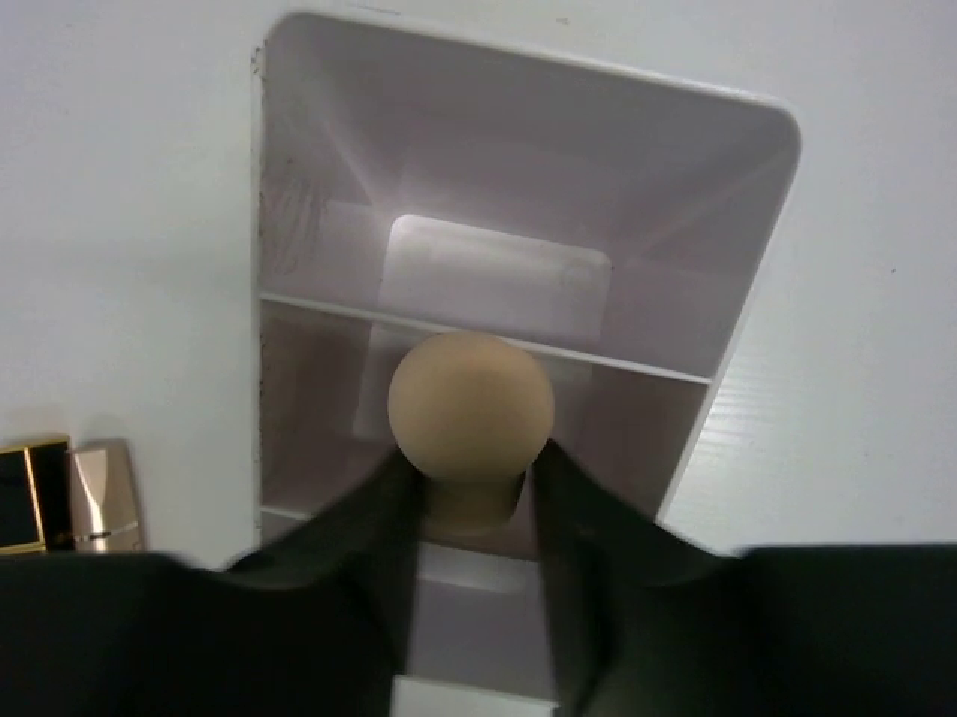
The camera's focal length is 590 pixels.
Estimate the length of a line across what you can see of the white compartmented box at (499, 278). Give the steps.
True size ~ 9.7 cm
Opposite edges: (260, 276), (752, 281)
Size in the image = sqrt((752 - 260)**2 + (281 - 276)**2) = 492 px
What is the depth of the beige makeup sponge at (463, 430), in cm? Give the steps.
True size ~ 3.0 cm
Opposite edges: (389, 396), (530, 462)
Size in the image = sqrt((530 - 389)**2 + (462 - 396)**2) = 156 px
Depth = focal length * true size / size in the image = 590 * 3.0 / 156 = 11.3 cm
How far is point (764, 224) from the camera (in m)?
0.106
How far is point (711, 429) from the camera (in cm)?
22.9
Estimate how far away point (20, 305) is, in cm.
22.4
